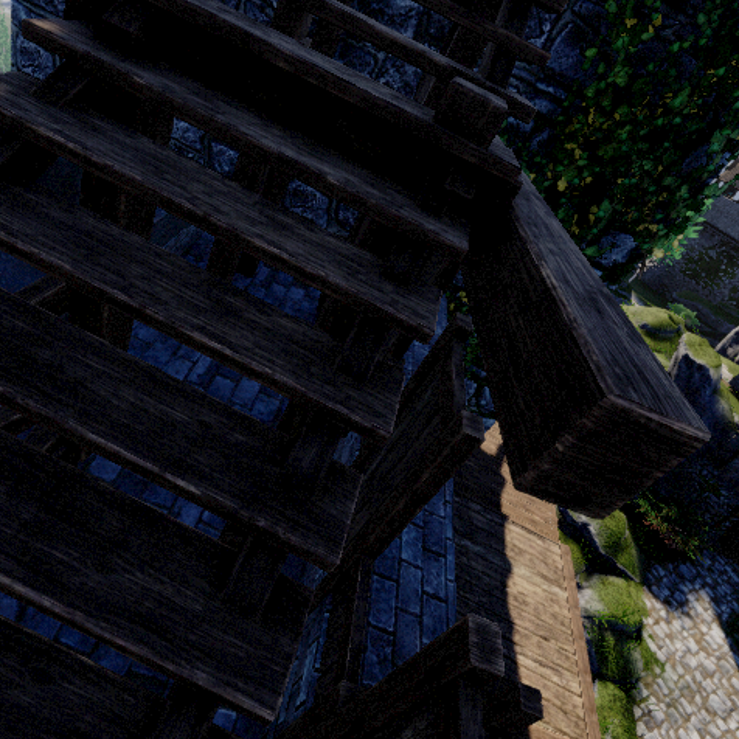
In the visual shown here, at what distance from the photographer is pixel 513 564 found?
9924 mm

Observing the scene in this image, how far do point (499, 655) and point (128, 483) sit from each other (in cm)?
376

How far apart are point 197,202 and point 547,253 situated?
47.6 inches

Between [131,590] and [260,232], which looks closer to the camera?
[131,590]

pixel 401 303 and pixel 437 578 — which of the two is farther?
pixel 437 578

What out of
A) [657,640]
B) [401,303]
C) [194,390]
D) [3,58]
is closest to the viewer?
[194,390]

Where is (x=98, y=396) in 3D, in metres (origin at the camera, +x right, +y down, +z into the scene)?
(-0.78, 0.08, 1.36)

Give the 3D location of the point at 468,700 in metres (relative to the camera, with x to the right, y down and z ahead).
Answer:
(0.30, 1.04, 1.63)

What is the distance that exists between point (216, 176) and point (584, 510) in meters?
1.64

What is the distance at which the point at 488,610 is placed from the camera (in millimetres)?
8873

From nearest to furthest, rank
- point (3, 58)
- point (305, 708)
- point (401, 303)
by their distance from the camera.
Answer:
point (401, 303) < point (305, 708) < point (3, 58)

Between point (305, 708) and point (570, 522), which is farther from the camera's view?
point (570, 522)

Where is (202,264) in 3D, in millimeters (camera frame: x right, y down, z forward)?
(-2554, -1600, 7316)

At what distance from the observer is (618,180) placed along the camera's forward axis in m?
6.59

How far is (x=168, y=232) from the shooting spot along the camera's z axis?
6268 millimetres

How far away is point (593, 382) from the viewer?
4.04ft

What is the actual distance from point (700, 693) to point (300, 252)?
18711mm

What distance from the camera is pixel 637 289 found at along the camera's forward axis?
5320cm

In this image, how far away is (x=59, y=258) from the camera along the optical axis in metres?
1.41

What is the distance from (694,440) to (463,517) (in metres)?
9.48

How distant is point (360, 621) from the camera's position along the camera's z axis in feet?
9.30

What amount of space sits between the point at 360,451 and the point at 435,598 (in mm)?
1238

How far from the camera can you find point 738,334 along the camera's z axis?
3628 centimetres
